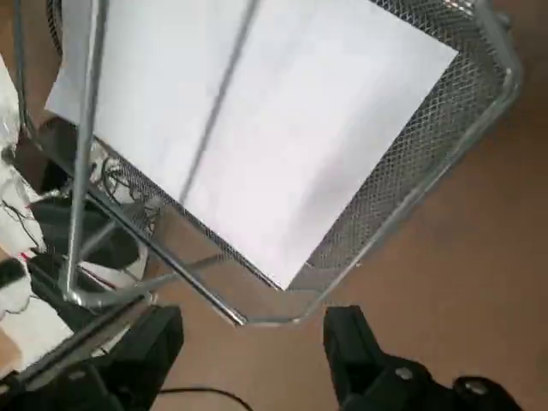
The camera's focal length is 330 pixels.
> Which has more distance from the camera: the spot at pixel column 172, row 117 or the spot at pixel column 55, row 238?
the spot at pixel column 55, row 238
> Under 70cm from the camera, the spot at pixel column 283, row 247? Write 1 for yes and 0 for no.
1
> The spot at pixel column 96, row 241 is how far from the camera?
approx. 29.3cm
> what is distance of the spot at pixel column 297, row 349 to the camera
approx. 54.1cm
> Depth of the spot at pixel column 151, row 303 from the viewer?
approx. 70.7cm
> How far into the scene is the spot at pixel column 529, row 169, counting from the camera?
approx. 30.3cm
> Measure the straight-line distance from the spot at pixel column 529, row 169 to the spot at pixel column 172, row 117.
approx. 32.4cm
